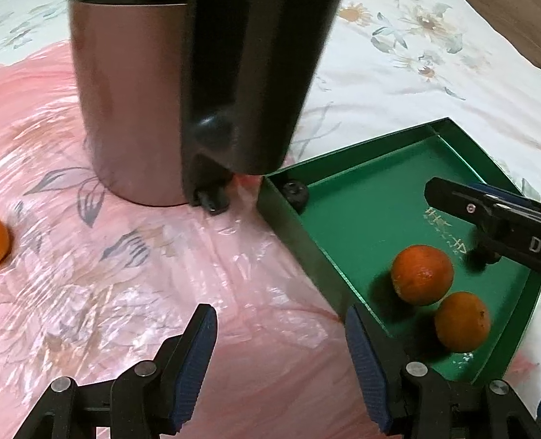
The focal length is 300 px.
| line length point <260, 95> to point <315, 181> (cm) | 15 |
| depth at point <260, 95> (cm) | 10 |
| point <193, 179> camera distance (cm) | 20 |
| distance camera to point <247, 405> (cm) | 14 |
